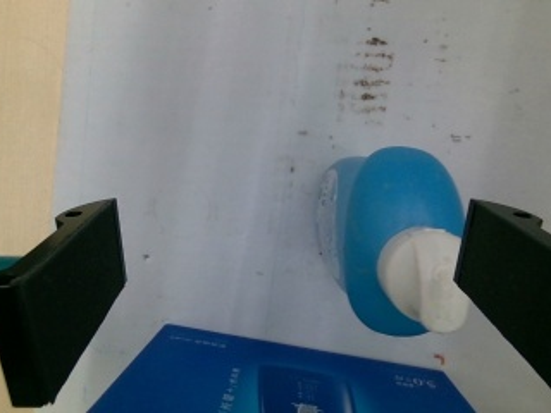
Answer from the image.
- Which way sideways should the white cap at (417, 258) move so that it sits halfway across the photo horizontally?
- left
- Is the white cap at (417, 258) positioned nearer to the camera than the box at (207, 372), or farther away from it? Answer with closer or farther.
- closer
- So the gripper opens to 0.039 metres. Is the white cap at (417, 258) too wide for it? Answer yes or no.
- no
- The box at (207, 372) stays put; if you carried the white cap at (417, 258) there, would you move it right or left across the image?
- left
- To place the white cap at (417, 258) at the box at (207, 372), would a person move it down or up in the picture?
- down
